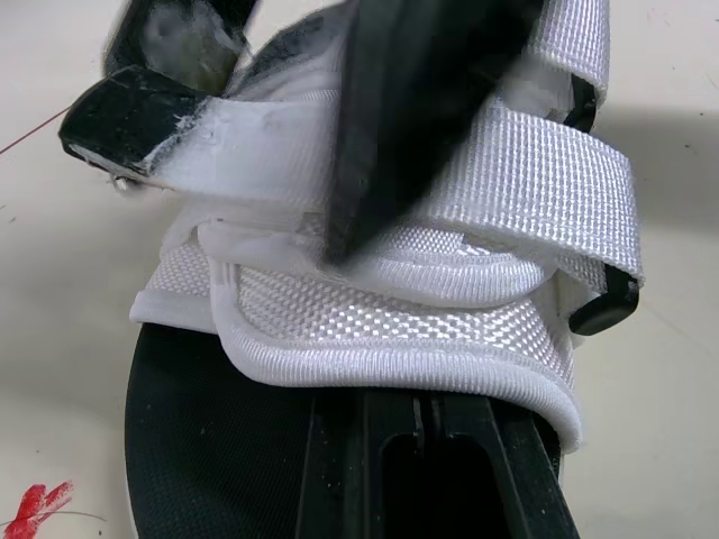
A straight line from the spot at (358, 283) to the black buckle at (607, 309) would be 4.2 cm long.
The distance from the camera to the black buckle at (607, 309) comes out to 7.3 cm.
Measured from the camera, the farther of the spot at (160, 285) and the spot at (698, 222) is the spot at (698, 222).
The photo places the spot at (358, 283) at a depth of 6.7 cm.
